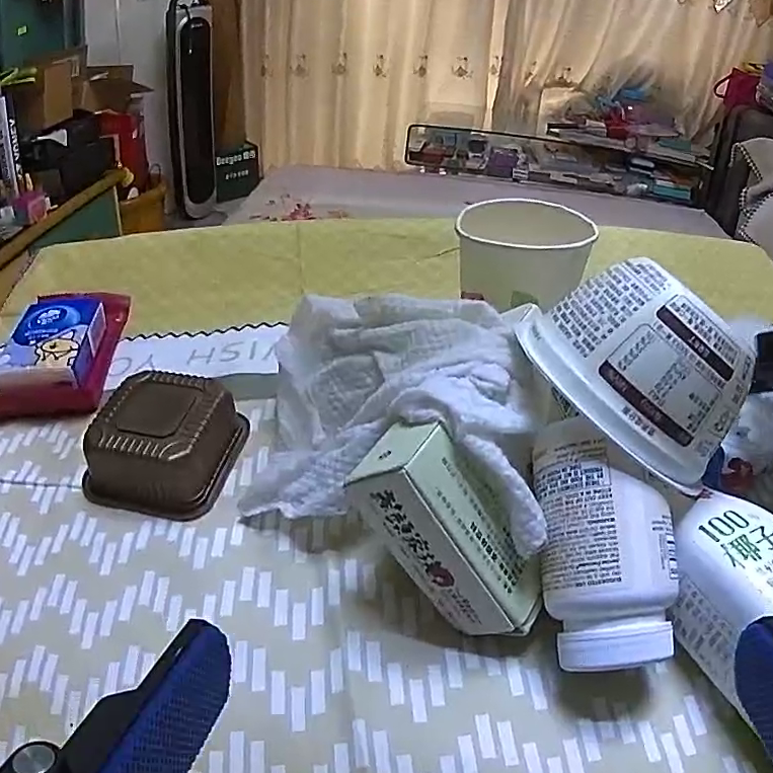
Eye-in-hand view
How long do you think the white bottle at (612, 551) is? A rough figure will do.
It measures roughly 8cm.

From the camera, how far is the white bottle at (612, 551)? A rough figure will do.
That's 19cm.

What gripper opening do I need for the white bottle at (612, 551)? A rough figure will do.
Just about 4cm.

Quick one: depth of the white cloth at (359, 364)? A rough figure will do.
Estimated at 26cm.

